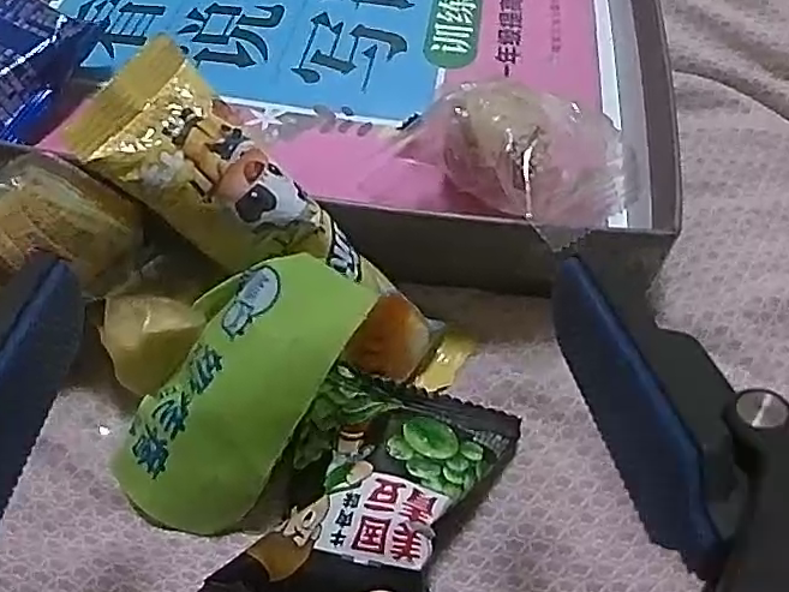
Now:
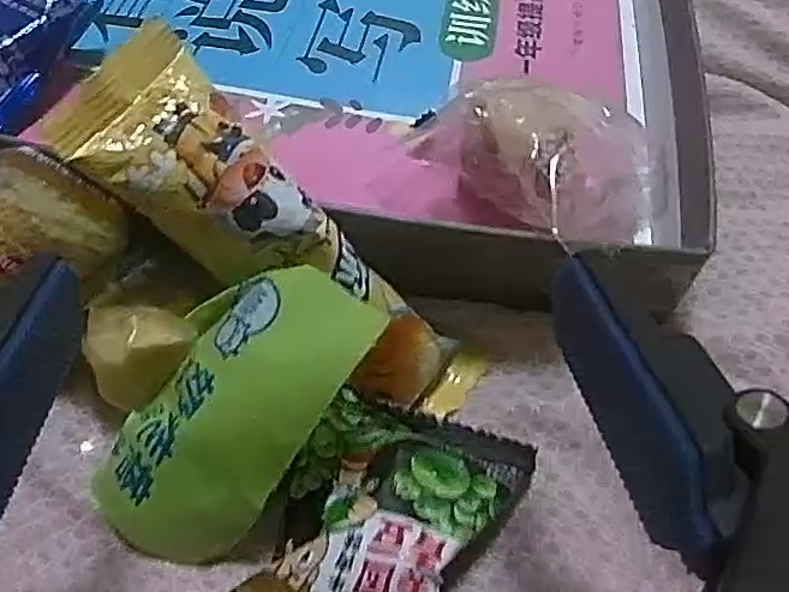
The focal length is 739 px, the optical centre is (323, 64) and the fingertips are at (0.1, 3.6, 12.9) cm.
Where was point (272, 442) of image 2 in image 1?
[274, 414]
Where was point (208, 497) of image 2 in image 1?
[218, 468]
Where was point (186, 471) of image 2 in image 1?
[198, 443]
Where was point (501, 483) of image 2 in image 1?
[487, 448]
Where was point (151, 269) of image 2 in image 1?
[162, 262]
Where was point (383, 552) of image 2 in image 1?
[379, 509]
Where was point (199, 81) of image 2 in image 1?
[203, 89]
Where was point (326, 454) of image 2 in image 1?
[325, 426]
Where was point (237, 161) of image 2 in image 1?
[239, 159]
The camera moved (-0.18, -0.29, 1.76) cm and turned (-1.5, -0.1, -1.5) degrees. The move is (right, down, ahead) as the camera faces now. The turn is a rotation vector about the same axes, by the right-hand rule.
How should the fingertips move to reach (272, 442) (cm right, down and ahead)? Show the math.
Same point in image 1: (274, 414)
Lens distortion: too large to triangulate
Estimated depth ≈ 12.9 cm
Right of the camera ≈ -1.0 cm
Down from the camera ≈ 7.3 cm
Offset = (right, down, depth) - fingertips = (-1.0, 7.3, 12.9) - (0.1, 3.6, 12.9) = (-1.1, 3.7, 0.0) cm
Is that point where the fingertips would close? no
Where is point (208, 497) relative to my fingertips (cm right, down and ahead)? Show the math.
Same point in image 1: (218, 468)
Lens distortion: too large to triangulate
Estimated depth ≈ 13.0 cm
Right of the camera ≈ -2.3 cm
Down from the camera ≈ 8.8 cm
Offset = (right, down, depth) - fingertips = (-2.3, 8.8, 13.0) - (0.1, 3.6, 12.9) = (-2.4, 5.2, 0.1) cm
Is that point where the fingertips would close? no
